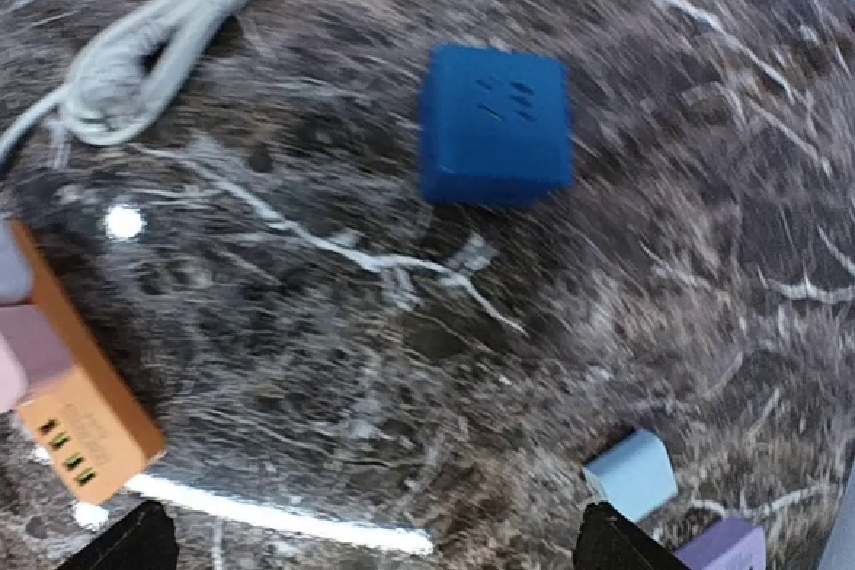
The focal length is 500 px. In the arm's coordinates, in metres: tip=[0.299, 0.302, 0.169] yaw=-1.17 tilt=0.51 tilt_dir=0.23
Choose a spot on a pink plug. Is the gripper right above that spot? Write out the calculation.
Pink plug: pixel (9, 352)
Where the gripper would land: (349, 405)
Offset right in the picture ≈ -0.142 m
Offset up in the picture ≈ 0.030 m
Picture right, in the arm's axes = (cos(yaw), sin(yaw)) = (cos(-1.17), sin(-1.17)) = (0.390, -0.921)
Picture up, in the arm's axes = (-sin(yaw), cos(yaw)) = (0.921, 0.390)
Move = offset right × picture right + offset up × picture up = -0.142 × (0.390, -0.921) + 0.030 × (0.921, 0.390) = (-0.028, 0.142) m
Target = tip + move = (0.299, 0.302) + (-0.028, 0.142) = (0.271, 0.444) m
Length of the move = √((-0.028)² + 0.142²) = 0.145 m
Lined up (within 0.02 m)? 0.145 ≥ 0.02, so no
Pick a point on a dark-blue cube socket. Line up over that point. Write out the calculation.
Dark-blue cube socket: pixel (495, 149)
Where the gripper would land: (349, 405)
Offset right in the picture ≈ 0.056 m
Offset up in the picture ≈ 0.112 m
Picture right, in the arm's axes = (cos(yaw), sin(yaw)) = (cos(-1.17), sin(-1.17)) = (0.390, -0.921)
Picture up, in the arm's axes = (-sin(yaw), cos(yaw)) = (0.921, 0.390)
Move = offset right × picture right + offset up × picture up = 0.056 × (0.390, -0.921) + 0.112 × (0.921, 0.390) = (0.125, -0.008) m
Target = tip + move = (0.299, 0.302) + (0.125, -0.008) = (0.424, 0.294) m
Length of the move = √(0.125² + (-0.008)²) = 0.125 m
Already lined up (within 0.02 m)? 0.125 ≥ 0.02, so no
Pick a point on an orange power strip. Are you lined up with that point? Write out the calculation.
Orange power strip: pixel (96, 432)
Where the gripper would land: (349, 405)
Offset right in the picture ≈ -0.123 m
Offset up in the picture ≈ -0.011 m
Picture right, in the arm's axes = (cos(yaw), sin(yaw)) = (cos(-1.17), sin(-1.17)) = (0.390, -0.921)
Picture up, in the arm's axes = (-sin(yaw), cos(yaw)) = (0.921, 0.390)
Move = offset right × picture right + offset up × picture up = -0.123 × (0.390, -0.921) + (-0.011) × (0.921, 0.390) = (-0.058, 0.109) m
Target = tip + move = (0.299, 0.302) + (-0.058, 0.109) = (0.241, 0.411) m
Length of the move = √((-0.058)² + 0.109²) = 0.123 m
Lined up (within 0.02 m)? 0.123 ≥ 0.02, so no
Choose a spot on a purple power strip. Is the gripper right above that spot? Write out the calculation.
Purple power strip: pixel (727, 556)
Where the gripper would land: (349, 405)
Offset right in the picture ≈ 0.232 m
Offset up in the picture ≈ -0.113 m
Picture right, in the arm's axes = (cos(yaw), sin(yaw)) = (cos(-1.17), sin(-1.17)) = (0.390, -0.921)
Picture up, in the arm's axes = (-sin(yaw), cos(yaw)) = (0.921, 0.390)
Move = offset right × picture right + offset up × picture up = 0.232 × (0.390, -0.921) + (-0.113) × (0.921, 0.390) = (-0.014, -0.258) m
Target = tip + move = (0.299, 0.302) + (-0.014, -0.258) = (0.285, 0.044) m
Length of the move = √((-0.014)² + (-0.258)²) = 0.258 m
Lined up (within 0.02 m)? 0.258 ≥ 0.02, so no
